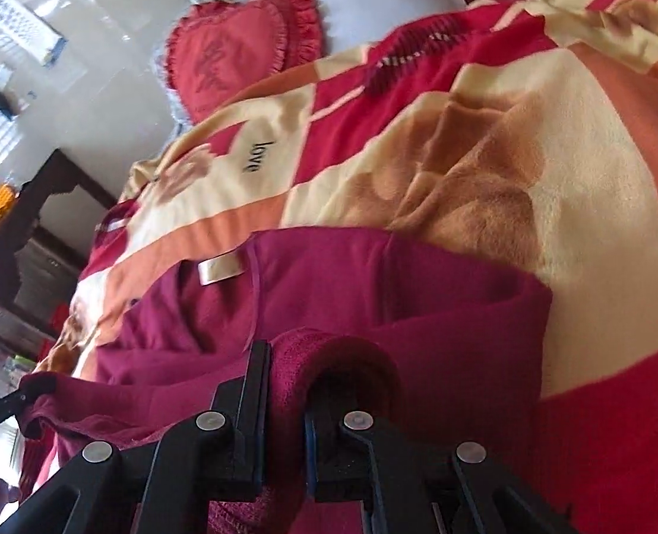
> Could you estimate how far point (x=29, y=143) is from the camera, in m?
About 1.351 meters.
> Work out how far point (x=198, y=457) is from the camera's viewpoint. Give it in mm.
About 65 millimeters.
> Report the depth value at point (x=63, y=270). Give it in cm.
About 206.5 centimeters.
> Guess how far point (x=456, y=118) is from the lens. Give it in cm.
About 22.0 centimeters.
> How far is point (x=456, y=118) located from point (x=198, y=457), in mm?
About 236 millimeters.
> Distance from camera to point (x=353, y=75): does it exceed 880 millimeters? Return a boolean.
False
